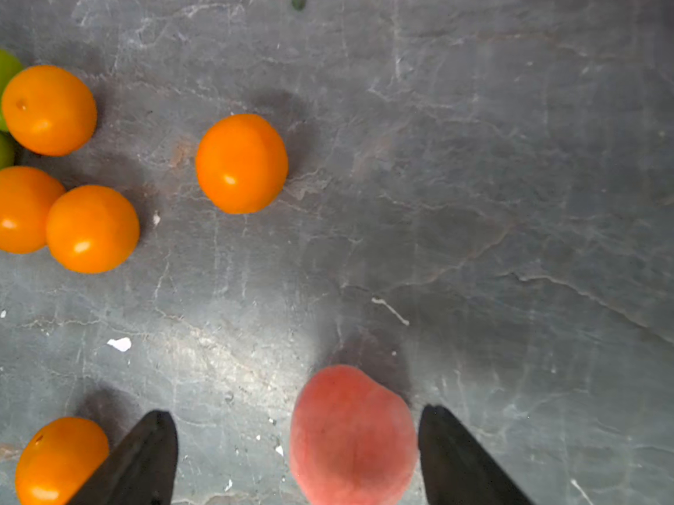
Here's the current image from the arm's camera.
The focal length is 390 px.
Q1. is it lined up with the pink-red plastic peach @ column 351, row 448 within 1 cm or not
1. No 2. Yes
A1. 1

